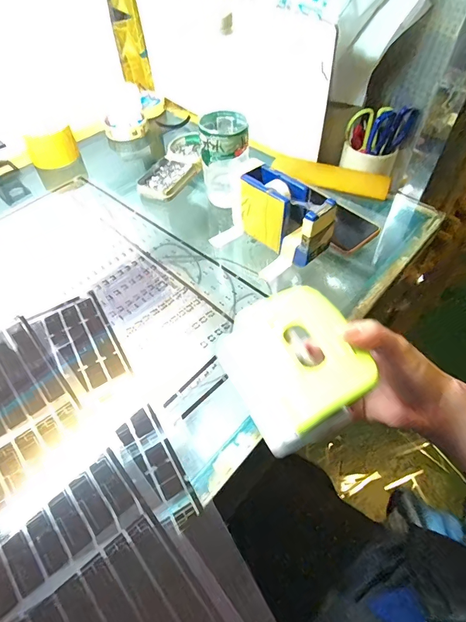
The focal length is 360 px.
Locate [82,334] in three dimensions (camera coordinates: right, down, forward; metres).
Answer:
(-0.166, 0.026, 0.402)

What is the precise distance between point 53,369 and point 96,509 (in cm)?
14.7

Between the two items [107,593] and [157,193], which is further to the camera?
[157,193]

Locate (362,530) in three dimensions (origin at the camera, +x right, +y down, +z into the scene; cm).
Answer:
(17.8, 30.2, 50.1)

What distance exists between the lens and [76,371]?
37.3 centimetres

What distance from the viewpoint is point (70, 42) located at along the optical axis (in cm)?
70.3

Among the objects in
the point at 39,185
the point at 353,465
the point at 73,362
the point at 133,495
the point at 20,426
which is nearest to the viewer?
the point at 133,495

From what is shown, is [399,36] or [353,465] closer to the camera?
[399,36]

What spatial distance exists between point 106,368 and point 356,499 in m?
0.949

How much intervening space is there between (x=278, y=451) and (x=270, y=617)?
0.115m

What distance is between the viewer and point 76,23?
0.684 meters

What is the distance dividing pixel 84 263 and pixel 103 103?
1.320 feet

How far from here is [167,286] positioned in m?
0.442

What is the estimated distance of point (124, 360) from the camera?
37.9 cm

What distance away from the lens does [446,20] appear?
0.462 metres

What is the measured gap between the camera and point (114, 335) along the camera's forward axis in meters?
0.398

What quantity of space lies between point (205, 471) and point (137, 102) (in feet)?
2.235

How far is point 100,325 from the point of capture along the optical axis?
40.8cm

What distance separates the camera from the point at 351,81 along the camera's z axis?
535 millimetres

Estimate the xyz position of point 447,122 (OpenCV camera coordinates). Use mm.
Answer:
(275, -241, 466)

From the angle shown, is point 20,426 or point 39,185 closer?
point 20,426

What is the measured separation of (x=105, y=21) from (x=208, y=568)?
86.7 cm

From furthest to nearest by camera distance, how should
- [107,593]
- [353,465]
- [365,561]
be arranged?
[353,465] → [365,561] → [107,593]
